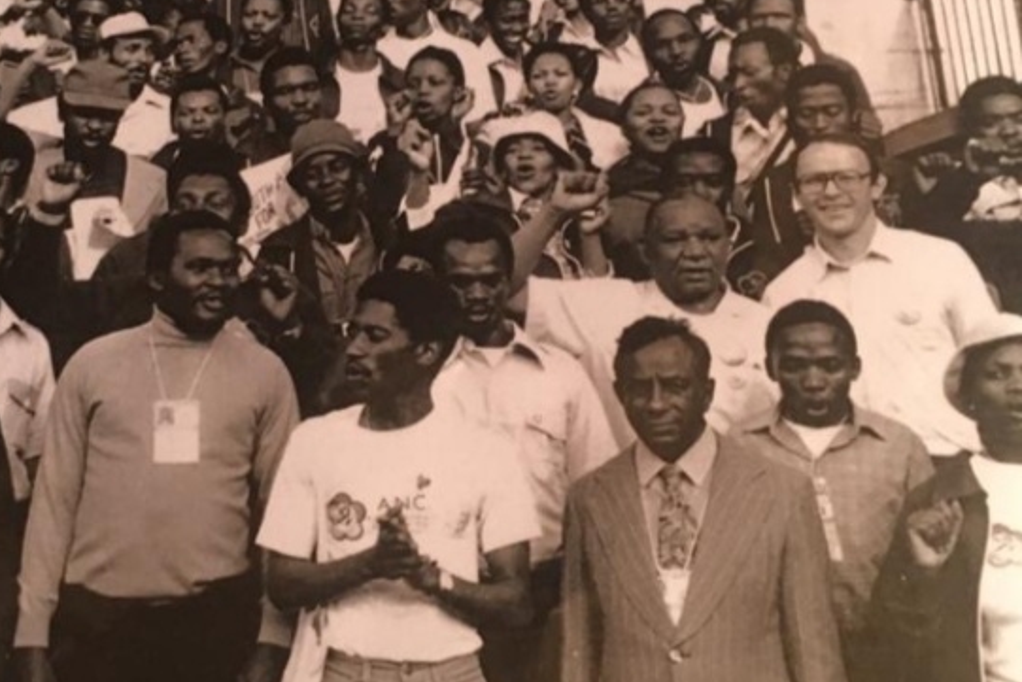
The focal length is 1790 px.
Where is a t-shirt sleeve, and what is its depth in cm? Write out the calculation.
Pixel: (293, 503)
Opposite edges: (288, 554), (305, 424)
Apparent size = sqrt((305 - 288)^2 + (554 - 424)^2) = 131 px
Real size ≈ 25.4 cm
Distance = focal length * real size / apparent size = 1790 * 25.4 / 131 = 347.1 cm
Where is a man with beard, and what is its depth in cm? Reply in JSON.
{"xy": [159, 658], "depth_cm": 346.4}
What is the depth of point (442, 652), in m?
3.408
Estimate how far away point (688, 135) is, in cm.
378.1
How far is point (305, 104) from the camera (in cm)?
379.2
